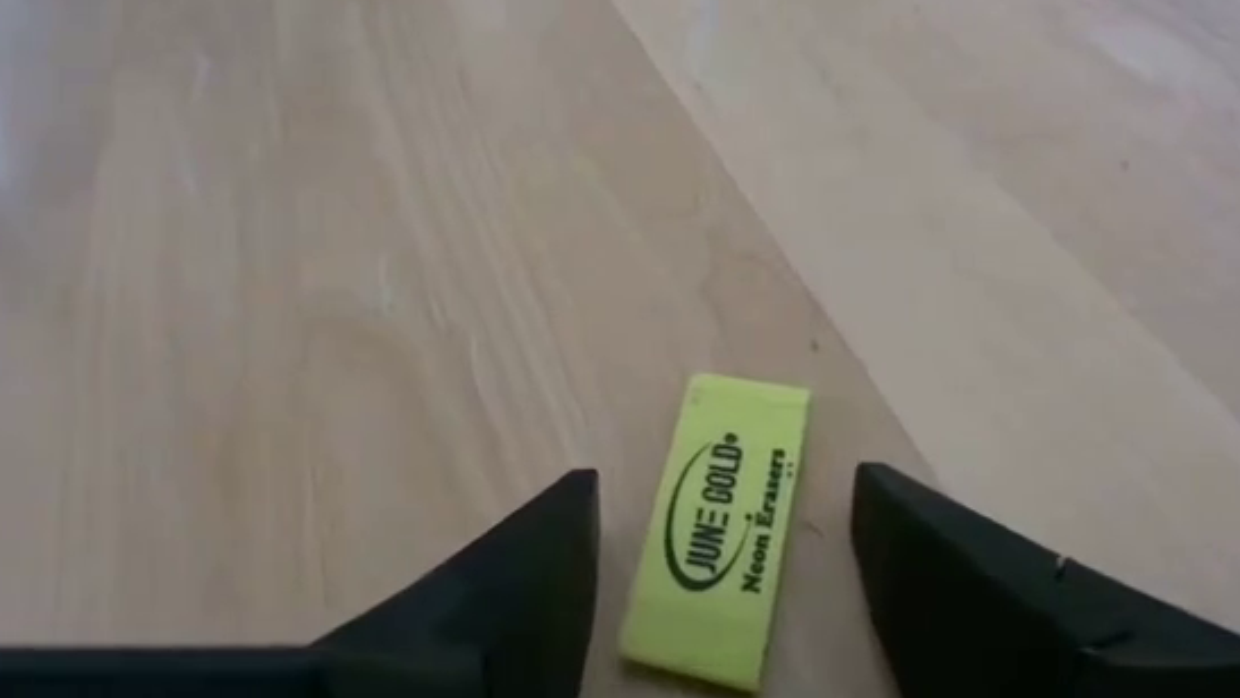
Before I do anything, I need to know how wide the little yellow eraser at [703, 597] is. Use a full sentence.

The width across the little yellow eraser at [703, 597] works out to 1.8 centimetres.

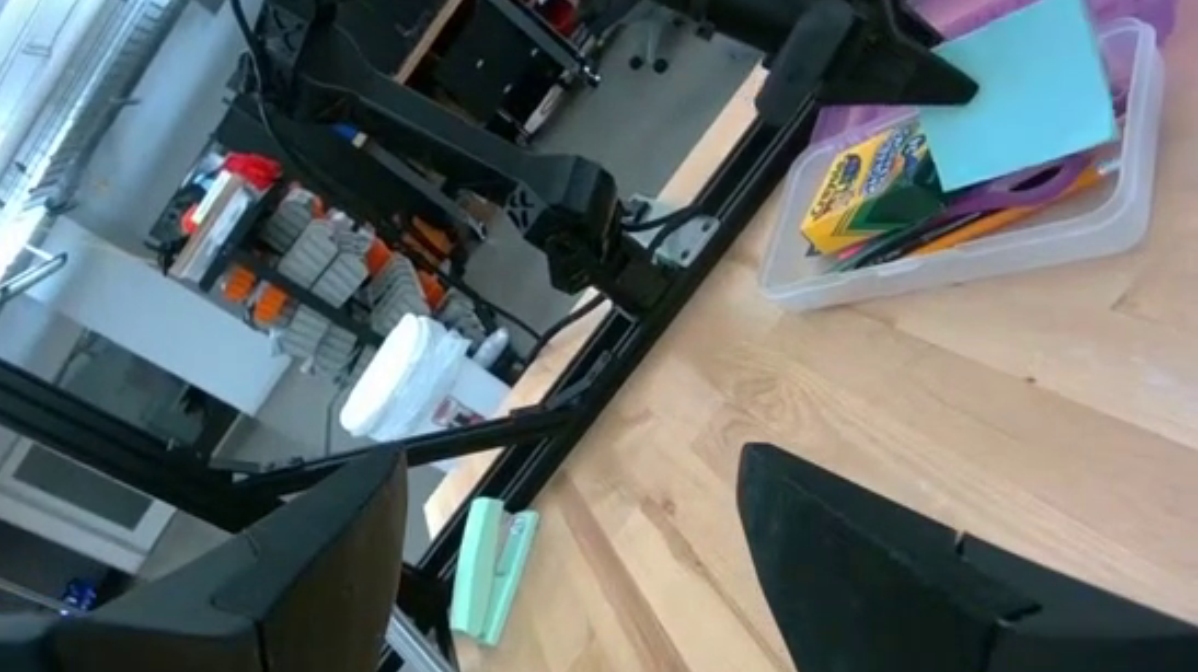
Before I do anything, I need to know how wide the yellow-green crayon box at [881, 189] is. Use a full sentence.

The width across the yellow-green crayon box at [881, 189] works out to 8.5 centimetres.

